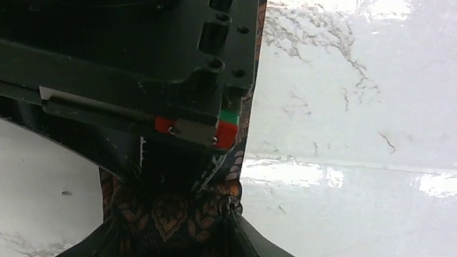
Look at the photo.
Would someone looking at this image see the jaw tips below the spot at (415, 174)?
Yes.
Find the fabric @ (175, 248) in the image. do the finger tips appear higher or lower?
Higher.
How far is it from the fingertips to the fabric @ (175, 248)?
1.1 inches.
